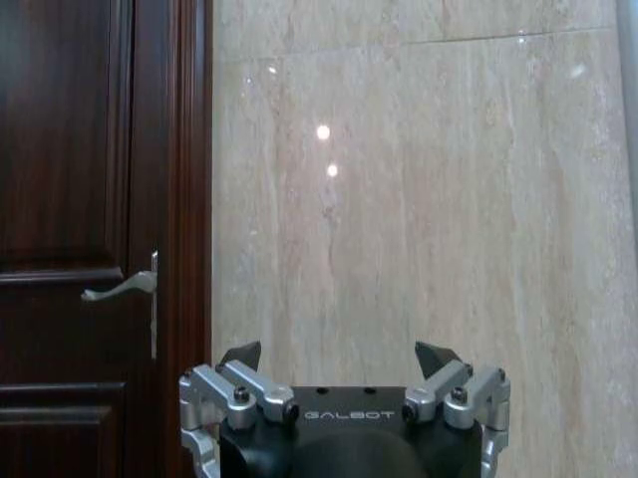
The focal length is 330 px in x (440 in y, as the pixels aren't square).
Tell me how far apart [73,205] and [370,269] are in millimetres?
514

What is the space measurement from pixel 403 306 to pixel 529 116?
0.748ft

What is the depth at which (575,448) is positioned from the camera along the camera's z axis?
1.164 ft

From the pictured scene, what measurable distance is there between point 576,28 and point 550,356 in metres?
0.293

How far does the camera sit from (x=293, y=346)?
0.402 meters

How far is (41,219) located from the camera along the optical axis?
0.556 m

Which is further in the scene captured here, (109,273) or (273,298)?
(109,273)

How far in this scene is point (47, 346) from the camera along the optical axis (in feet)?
1.793

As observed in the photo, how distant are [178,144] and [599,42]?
0.519 meters

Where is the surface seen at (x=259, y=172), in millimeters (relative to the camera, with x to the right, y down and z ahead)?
(-81, -70, 420)

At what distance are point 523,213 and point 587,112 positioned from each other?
0.381 ft

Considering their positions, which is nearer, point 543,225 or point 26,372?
point 543,225

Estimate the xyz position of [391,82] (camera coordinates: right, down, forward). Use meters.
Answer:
(0.087, -0.154, 0.408)

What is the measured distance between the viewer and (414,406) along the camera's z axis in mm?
128

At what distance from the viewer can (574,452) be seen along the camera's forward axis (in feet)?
1.164

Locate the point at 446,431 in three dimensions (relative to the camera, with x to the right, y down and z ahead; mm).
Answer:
(48, 55, 126)

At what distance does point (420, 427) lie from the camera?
4.95 inches

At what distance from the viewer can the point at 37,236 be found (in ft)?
1.824

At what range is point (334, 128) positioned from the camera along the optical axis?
413 mm

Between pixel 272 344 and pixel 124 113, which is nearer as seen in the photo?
pixel 272 344

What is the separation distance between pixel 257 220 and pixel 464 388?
0.322 m
